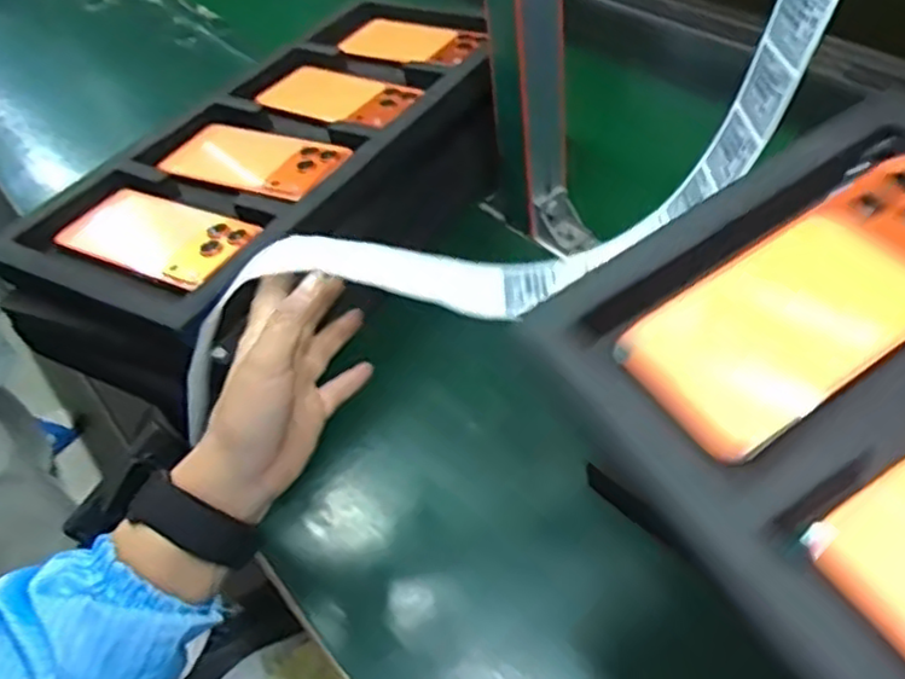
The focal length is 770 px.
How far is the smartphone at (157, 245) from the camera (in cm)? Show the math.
Edges: (53, 241), (261, 229)
True size across the line of sight ≈ 16.0 cm
Size in the image = √((261 − 53)² + (241 − 229)²) = 208 px
Distance from the camera = focal length × true size / size in the image = 770 × 16.0 / 208 = 59.2 cm
